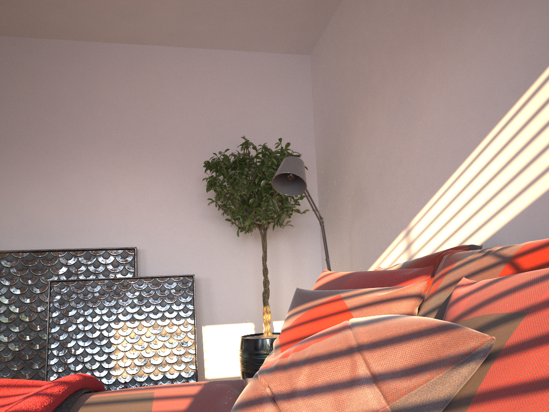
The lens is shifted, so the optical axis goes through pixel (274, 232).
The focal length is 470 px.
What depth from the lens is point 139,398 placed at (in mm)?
1565

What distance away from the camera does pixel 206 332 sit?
3730mm

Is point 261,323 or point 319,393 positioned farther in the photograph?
point 261,323

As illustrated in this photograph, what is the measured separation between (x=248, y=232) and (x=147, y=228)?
2.62 ft

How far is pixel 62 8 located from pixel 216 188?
167 cm

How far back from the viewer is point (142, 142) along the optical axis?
3800 millimetres

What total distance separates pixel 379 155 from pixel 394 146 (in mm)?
198

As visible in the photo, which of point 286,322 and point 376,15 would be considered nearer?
point 286,322

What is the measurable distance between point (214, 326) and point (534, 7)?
2.94m

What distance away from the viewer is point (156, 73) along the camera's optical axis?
3892 mm

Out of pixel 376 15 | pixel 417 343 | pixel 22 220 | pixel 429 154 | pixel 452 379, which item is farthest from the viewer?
pixel 22 220

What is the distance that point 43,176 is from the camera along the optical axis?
142 inches

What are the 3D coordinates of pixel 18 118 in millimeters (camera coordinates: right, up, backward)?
(-1952, 864, -3620)

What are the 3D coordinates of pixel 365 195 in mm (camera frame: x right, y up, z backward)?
(590, 241, -3085)

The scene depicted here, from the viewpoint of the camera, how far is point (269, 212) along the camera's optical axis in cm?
331

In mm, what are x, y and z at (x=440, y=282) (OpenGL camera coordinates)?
(555, -169, -1583)

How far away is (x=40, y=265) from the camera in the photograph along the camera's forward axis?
3.45 m

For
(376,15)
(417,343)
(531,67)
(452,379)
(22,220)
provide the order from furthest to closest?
(22,220) → (376,15) → (531,67) → (417,343) → (452,379)

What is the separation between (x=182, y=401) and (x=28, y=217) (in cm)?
261

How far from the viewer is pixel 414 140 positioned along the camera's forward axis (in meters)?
2.46

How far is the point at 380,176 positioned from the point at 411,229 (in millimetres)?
487

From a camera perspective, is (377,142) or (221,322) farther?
(221,322)

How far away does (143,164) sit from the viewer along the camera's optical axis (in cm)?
378
